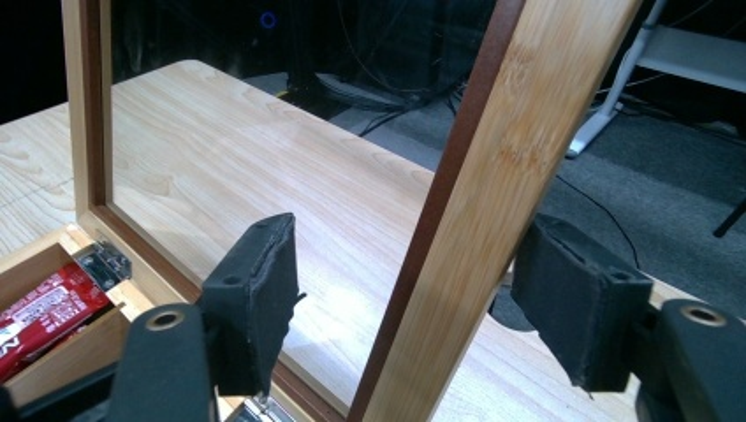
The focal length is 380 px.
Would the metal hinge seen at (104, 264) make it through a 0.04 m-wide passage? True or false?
True.
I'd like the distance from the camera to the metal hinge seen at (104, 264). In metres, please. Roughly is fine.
0.20 m.
